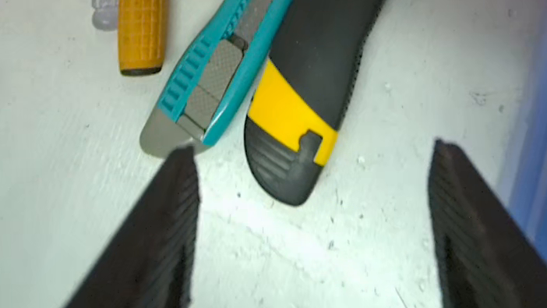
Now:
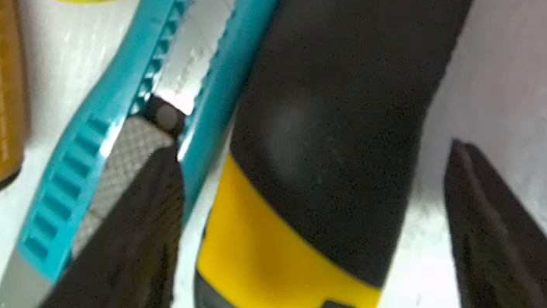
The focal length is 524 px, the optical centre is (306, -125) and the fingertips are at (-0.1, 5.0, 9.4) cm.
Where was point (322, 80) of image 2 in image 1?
[316, 24]
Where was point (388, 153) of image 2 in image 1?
[344, 63]
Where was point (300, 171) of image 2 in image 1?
[303, 67]
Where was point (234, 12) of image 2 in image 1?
out of view
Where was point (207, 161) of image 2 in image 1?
[258, 63]
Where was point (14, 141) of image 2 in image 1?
[162, 49]
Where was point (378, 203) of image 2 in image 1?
[338, 87]
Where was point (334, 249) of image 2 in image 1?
[315, 106]
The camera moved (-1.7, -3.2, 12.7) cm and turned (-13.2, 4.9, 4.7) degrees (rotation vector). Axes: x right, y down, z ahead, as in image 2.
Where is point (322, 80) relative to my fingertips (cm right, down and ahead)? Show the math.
Match in image 1: (316, 24)
Lens distortion: small
Without the rotation = (316, 24) rotated by (13.2, -4.9, -4.7) degrees = (278, -100)
Disparity in y = -100 - 80 = -180 px
Pixels from centre = -100 - (-125) = 25 px
Depth = (focal length * move down - pixels from centre * move ahead) / disparity = (524 * (-3.2) - 25 * 12.7) / (-180) = (-1676.8 - 317.5) / (-180) = -1994.3 / (-180) = 11.1 cm
Right of the camera: about 0.3 cm
Down from the camera: about 4.1 cm
From the fingertips = (right, down, depth) - fingertips = (0.3, 4.1, 11.1) - (-0.1, 5.0, 9.4) = (0.4, -0.9, 1.7) cm
Between the fingers? no
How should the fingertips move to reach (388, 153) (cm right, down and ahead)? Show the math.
Match in image 1: (344, 63)
Lens distortion: small
Without the rotation = (344, 63) rotated by (13.2, -4.9, -4.7) degrees = (308, -67)
Disparity in y = -67 - 153 = -220 px
Pixels from centre = -67 - (-125) = 58 px
Depth = (focal length * move down - pixels from centre * move ahead) / disparity = (524 * (-3.2) - 58 * 12.7) / (-220) = (-1676.8 - 736.6) / (-220) = -2413.4 / (-220) = 11.0 cm
Right of the camera: about 1.7 cm
Down from the camera: about 5.5 cm
From the fingertips = (right, down, depth) - fingertips = (1.7, 5.5, 11.0) - (-0.1, 5.0, 9.4) = (1.8, 0.5, 1.6) cm
Between the fingers? maybe
